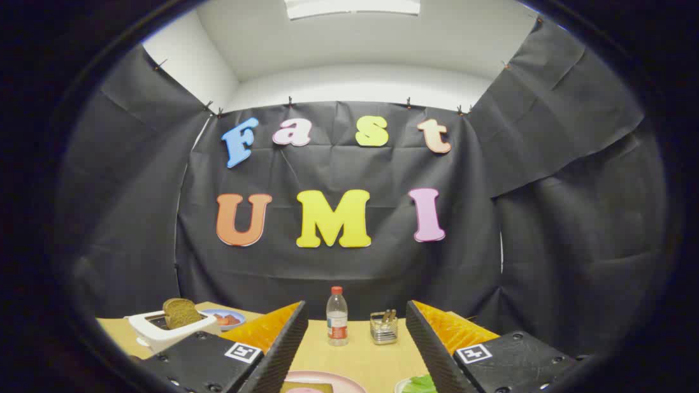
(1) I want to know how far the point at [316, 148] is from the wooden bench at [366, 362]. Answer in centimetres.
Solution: 112.8 cm
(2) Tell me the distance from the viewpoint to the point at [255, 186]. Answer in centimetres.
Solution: 102.8 cm
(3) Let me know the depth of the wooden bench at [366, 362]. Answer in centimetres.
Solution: 34.7 cm
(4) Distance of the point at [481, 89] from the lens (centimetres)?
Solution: 146.0 cm
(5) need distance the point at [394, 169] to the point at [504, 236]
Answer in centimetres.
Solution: 74.5 cm
